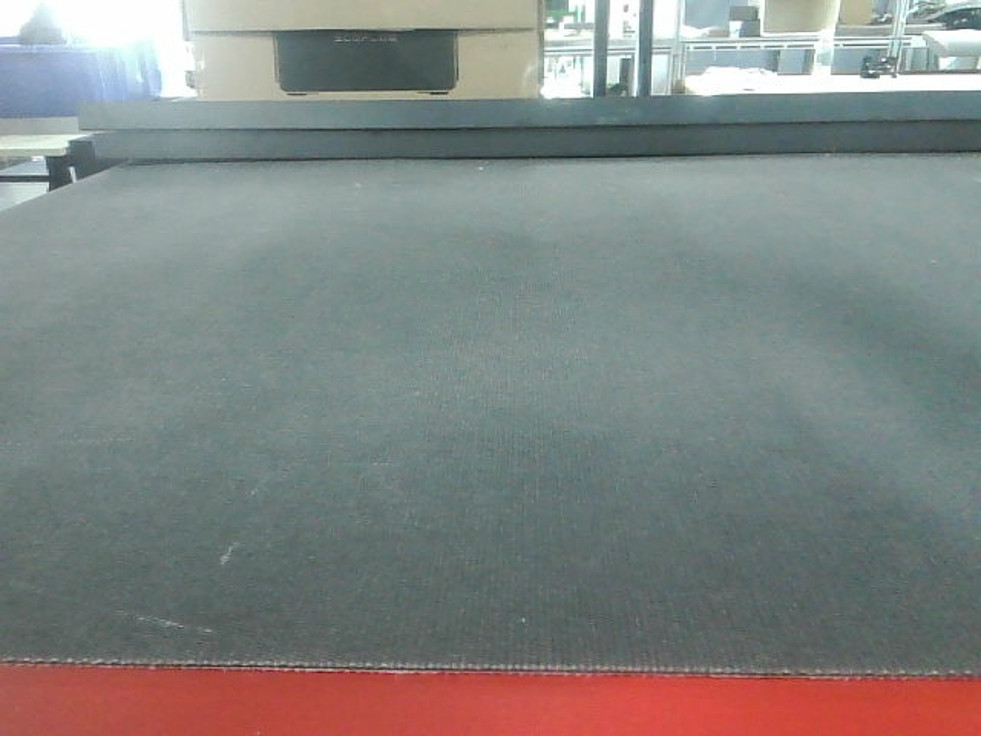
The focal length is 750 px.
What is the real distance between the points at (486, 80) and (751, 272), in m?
0.592
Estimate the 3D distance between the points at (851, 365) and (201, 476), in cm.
35.3
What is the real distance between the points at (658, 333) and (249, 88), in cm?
81.8
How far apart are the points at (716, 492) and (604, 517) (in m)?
0.052
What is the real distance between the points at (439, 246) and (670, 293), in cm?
22.9
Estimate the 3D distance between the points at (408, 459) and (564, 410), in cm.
8.8
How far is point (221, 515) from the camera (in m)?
0.312
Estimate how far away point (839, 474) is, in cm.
33.0
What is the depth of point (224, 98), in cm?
105.9
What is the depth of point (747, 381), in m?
0.418
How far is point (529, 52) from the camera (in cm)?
103.5
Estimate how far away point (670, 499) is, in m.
0.318
